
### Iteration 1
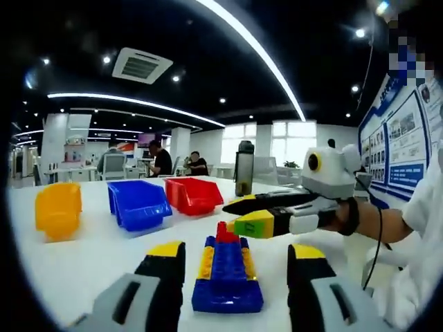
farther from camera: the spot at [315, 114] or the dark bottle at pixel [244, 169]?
The spot at [315, 114].
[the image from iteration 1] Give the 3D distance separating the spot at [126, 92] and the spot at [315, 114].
5.63 m.
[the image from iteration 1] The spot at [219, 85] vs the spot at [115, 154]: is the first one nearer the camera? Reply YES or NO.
NO.

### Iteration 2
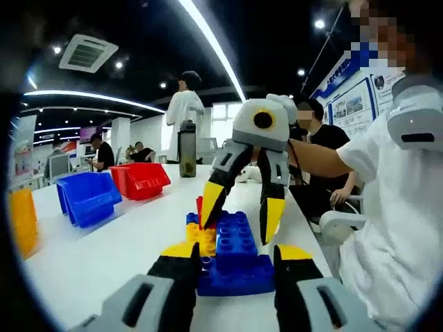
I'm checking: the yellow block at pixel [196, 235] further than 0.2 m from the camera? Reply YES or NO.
NO.
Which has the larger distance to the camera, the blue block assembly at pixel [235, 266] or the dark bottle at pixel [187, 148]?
The dark bottle.
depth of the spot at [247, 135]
0.19 m.

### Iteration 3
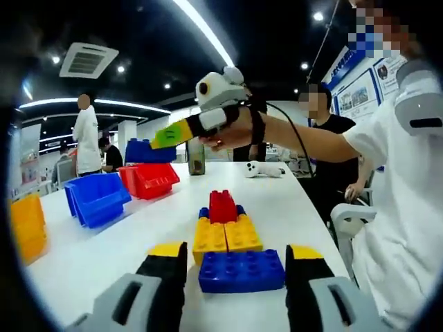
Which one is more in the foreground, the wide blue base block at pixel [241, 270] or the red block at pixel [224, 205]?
The wide blue base block.
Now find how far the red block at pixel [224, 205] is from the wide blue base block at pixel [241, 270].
0.09 m.
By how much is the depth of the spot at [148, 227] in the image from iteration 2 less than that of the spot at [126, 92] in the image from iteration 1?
2.32 m.
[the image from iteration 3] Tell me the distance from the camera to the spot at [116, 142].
5.05 m.
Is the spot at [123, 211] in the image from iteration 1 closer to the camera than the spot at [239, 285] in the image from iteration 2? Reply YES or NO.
NO.
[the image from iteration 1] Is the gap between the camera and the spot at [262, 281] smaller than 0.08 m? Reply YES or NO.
NO.
